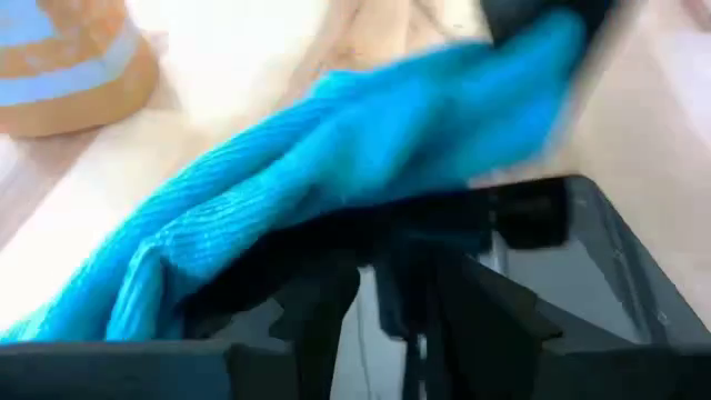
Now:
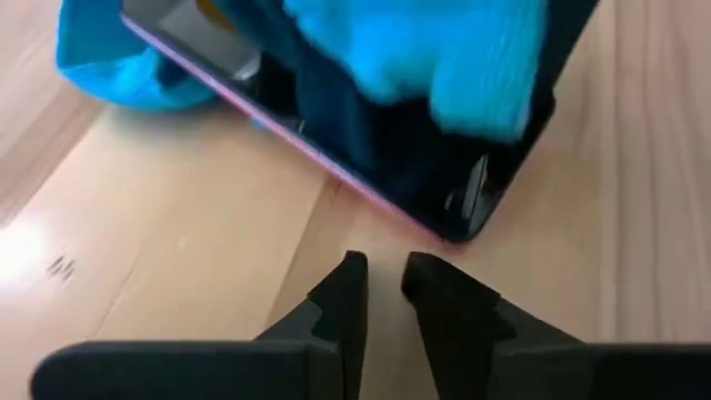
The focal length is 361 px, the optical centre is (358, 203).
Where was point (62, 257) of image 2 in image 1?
out of view
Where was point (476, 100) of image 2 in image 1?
moved
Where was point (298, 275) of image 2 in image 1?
out of view
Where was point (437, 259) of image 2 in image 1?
on the gripper
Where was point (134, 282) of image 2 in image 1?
out of view
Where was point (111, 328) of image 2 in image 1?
out of view
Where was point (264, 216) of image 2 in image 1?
out of view
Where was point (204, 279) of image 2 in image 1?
out of view
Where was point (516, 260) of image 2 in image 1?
out of view
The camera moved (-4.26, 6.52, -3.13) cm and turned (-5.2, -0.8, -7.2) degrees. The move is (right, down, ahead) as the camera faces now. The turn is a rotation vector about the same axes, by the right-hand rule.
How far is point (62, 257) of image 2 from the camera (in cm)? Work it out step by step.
Match in image 1: out of view, so can't triangulate
Depth: about 12.3 cm
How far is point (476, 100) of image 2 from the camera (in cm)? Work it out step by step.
Match in image 1: it moved, so can't triangulate
Depth: about 6.8 cm
